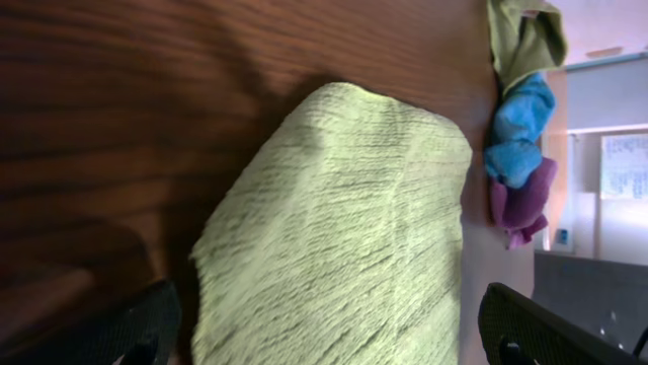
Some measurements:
[request] How far ahead of the fingertips, along the approach axis, is the cloth @ x=344, y=223?
(1) 4.3 cm
(2) 7.7 cm
[reply] 2
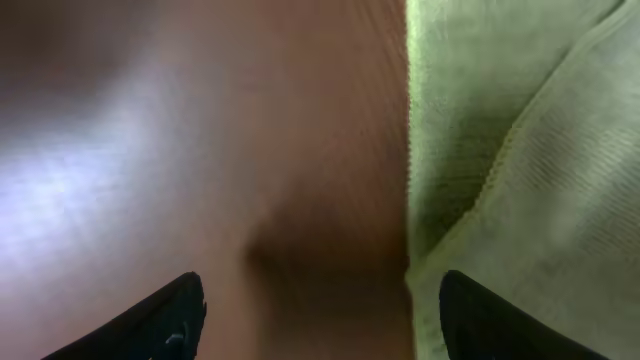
[request] How far ahead of the fingertips, along the approach axis, is the cloth @ x=520, y=150?
(1) 2.8 cm
(2) 4.9 cm
[reply] 2
